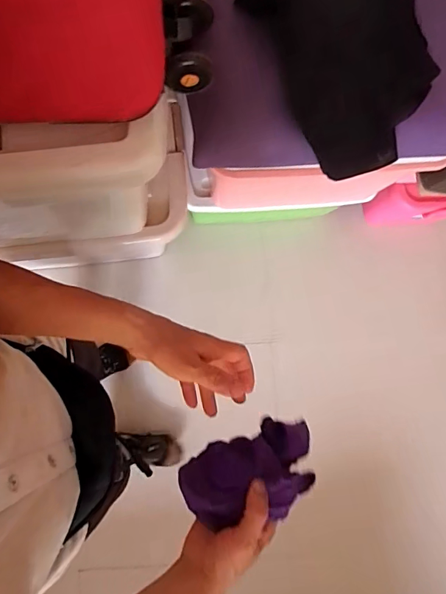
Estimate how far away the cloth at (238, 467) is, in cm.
46.4
